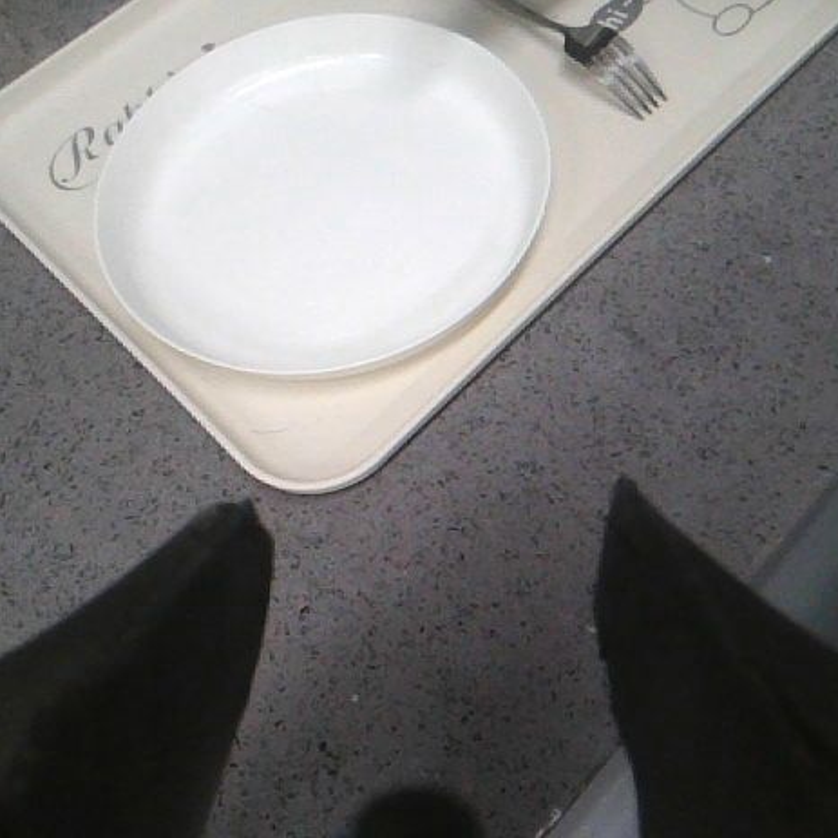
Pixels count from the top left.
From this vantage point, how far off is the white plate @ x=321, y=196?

15 in

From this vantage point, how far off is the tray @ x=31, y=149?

16 in

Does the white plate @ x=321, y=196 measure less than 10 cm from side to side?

No

